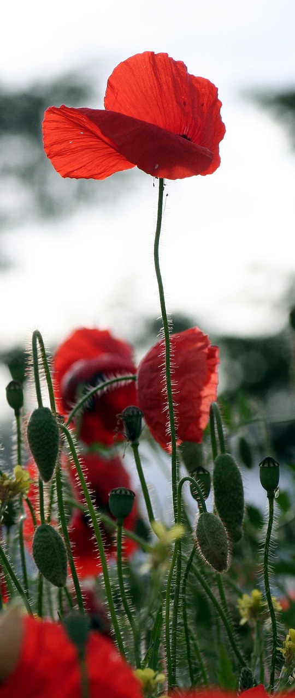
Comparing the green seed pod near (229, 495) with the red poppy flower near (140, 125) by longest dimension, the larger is the red poppy flower.
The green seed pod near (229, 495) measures 1 centimeter across.
